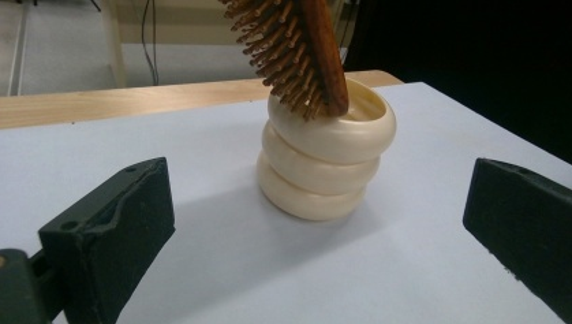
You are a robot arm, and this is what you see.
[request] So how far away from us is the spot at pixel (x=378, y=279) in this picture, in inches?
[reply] 9.0
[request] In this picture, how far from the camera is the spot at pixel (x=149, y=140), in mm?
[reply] 299
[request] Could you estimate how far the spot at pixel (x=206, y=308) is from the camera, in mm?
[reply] 187
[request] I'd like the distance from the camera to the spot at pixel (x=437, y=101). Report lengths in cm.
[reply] 52.6
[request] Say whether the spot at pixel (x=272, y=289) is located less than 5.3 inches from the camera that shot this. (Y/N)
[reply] N
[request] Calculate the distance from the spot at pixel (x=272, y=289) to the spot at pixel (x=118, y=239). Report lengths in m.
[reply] 0.161
